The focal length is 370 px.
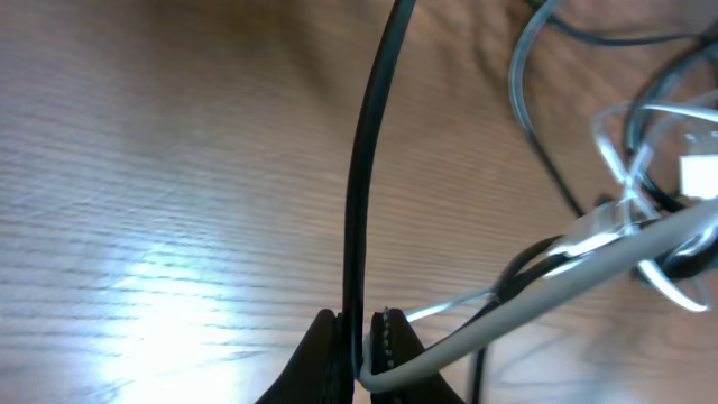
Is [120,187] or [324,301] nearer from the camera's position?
[120,187]

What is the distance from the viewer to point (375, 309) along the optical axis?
23.2cm

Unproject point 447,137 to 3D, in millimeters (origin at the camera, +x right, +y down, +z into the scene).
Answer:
(51, -39, 217)

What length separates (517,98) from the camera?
0.233 meters

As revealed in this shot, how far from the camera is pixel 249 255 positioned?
183mm

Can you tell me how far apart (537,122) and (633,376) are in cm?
42.0

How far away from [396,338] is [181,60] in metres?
0.136

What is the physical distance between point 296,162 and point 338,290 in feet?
0.267

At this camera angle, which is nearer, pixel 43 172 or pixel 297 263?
pixel 43 172

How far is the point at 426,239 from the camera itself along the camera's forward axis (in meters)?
0.234

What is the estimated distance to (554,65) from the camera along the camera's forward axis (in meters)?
0.240

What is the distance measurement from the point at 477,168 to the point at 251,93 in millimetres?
146

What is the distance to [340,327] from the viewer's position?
0.282 feet

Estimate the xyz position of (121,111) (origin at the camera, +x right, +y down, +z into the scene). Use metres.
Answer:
(-0.094, -0.036, 0.141)

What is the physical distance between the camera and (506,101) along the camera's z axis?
9.05 inches

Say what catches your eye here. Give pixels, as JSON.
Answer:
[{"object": "black cable", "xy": [362, 168]}]

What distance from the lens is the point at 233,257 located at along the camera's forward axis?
0.180 metres

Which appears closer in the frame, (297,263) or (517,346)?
(297,263)
